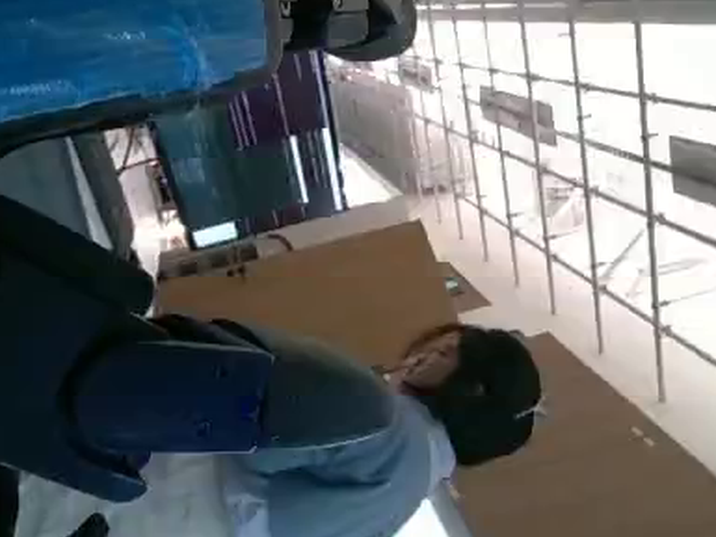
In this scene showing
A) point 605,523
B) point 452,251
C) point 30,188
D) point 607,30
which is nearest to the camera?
point 30,188

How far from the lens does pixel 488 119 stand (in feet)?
15.724

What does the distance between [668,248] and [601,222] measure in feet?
1.641

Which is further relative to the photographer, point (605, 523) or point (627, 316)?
point (627, 316)

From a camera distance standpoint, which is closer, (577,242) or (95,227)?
(95,227)

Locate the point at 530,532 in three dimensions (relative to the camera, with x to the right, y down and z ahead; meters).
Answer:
(0.594, 0.916, 2.666)

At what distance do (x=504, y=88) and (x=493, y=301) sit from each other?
4.365ft

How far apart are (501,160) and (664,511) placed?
251.5 cm

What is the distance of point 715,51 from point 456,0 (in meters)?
2.049

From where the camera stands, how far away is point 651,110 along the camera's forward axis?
3.513 meters

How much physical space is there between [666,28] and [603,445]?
1.805m

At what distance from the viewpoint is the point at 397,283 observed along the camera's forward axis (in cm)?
402.2

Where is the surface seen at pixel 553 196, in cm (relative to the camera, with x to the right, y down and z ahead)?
(114.8, -43.6, 444.2)

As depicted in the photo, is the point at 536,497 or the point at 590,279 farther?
the point at 590,279

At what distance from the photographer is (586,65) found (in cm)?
387.6

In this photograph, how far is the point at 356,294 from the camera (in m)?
3.900

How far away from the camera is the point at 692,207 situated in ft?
11.193

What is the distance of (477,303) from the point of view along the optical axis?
14.954 feet

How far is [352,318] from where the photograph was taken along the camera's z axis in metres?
3.833

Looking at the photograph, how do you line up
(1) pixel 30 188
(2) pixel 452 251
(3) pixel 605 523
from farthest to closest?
(2) pixel 452 251, (3) pixel 605 523, (1) pixel 30 188

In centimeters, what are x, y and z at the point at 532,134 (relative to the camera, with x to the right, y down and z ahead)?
(103.6, -80.5, 444.0)

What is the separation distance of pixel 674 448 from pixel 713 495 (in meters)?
0.270

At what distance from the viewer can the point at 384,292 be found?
3967 millimetres
